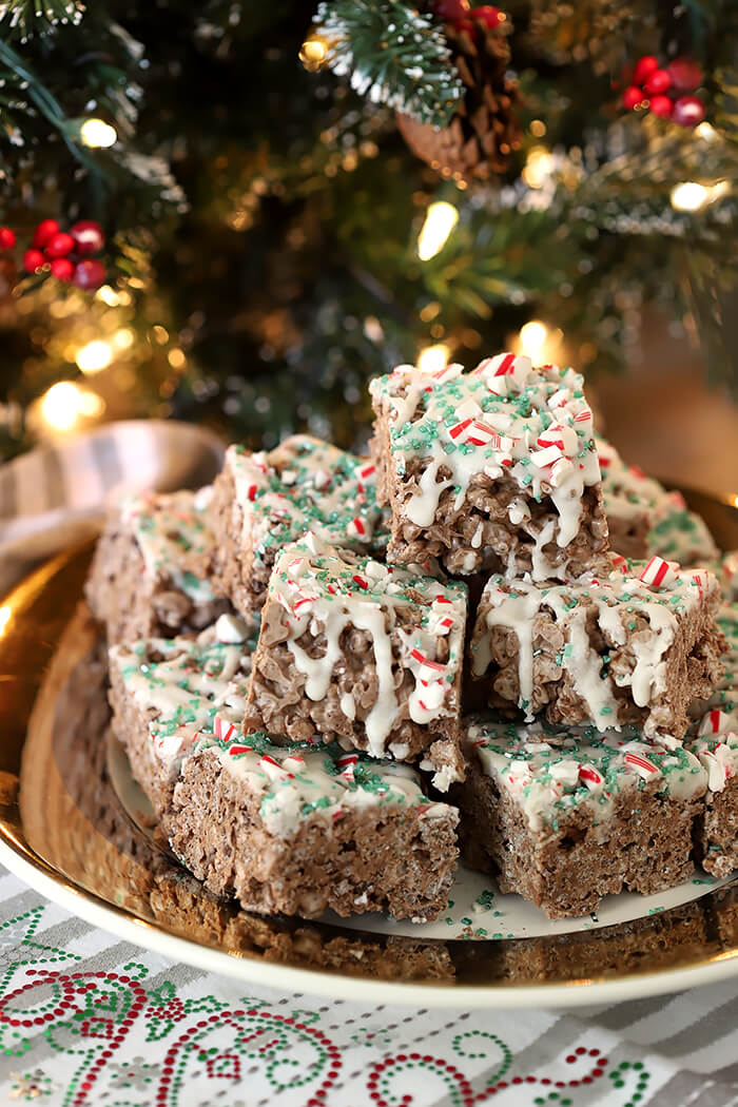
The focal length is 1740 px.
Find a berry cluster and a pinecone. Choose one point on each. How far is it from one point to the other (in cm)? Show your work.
Berry cluster: at (666, 90), depth ≈ 73.2 cm
Pinecone: at (476, 112), depth ≈ 69.4 cm
Difference across the image ≈ 8.5 cm
Depth difference = 73.2 − 69.4 = 3.8 cm
Distance = √(difference across the image² + depth difference²) = √(8.5² + 3.8²) = 9.3 cm
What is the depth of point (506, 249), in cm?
85.4
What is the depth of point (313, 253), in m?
0.917
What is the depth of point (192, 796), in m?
0.596
